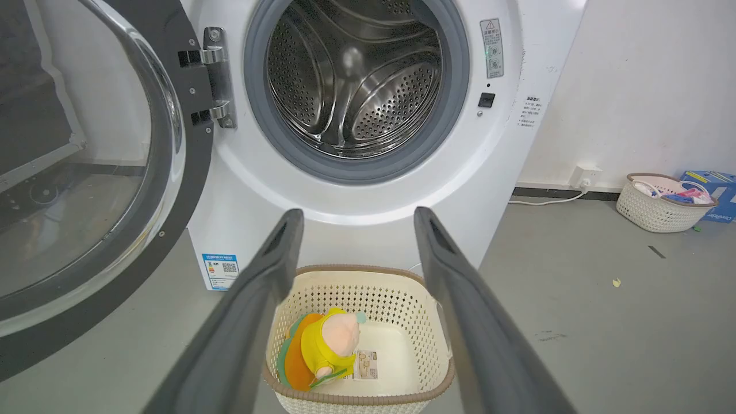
**Depth of the spot at pixel (497, 269) from the viewer (cm)? A rough figure will do.**
80 centimetres

**Looking at this photo, what's the depth of the spot at pixel (344, 236) (cm)? A rough figure will do.**
55 centimetres

**So how far away from us is the spot at pixel (401, 91) in this picture (cm)? A rough figure will do.**
70 centimetres

**How much farther into the scene does the spot at pixel (392, 39) lie than the spot at pixel (207, 168) (cm)? A rough figure will do.**
26 centimetres

**Could you estimate how far the spot at pixel (563, 229) is from the camera (cm)? A rough figure will do.**
99 centimetres

**What is the depth value of the spot at pixel (613, 25) (cm)? A rough figure will do.**
82 centimetres

